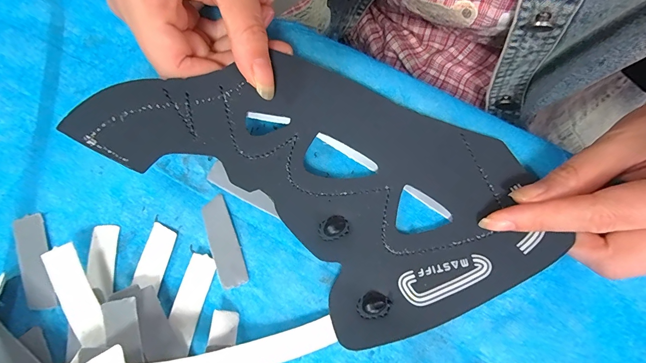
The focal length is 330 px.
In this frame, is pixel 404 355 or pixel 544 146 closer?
pixel 404 355

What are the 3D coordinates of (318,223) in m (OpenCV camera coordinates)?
(-0.002, 0.022, 0.172)

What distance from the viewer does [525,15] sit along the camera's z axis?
18.7 centimetres

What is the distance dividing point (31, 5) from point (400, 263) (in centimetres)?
27.3

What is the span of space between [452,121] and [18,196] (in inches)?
9.37

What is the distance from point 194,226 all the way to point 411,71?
23.2 cm

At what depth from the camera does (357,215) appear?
0.577 ft

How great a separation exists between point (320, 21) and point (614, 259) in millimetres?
341

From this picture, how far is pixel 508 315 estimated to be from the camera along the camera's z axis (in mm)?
170

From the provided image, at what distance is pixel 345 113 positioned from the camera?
0.185m

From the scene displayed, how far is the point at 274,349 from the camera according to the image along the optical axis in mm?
150

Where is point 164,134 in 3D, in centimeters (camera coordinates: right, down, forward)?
(-7.2, -2.2, 15.2)

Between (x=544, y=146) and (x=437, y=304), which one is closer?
(x=437, y=304)

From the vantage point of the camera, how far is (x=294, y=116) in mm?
179

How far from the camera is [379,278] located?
0.169 meters

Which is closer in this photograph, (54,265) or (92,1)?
(54,265)

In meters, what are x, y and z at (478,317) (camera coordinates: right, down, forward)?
(0.078, 0.068, 0.169)

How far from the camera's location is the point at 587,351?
0.160 m

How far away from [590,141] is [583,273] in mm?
229

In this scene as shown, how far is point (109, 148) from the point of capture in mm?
141

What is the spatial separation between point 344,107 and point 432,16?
0.102 metres
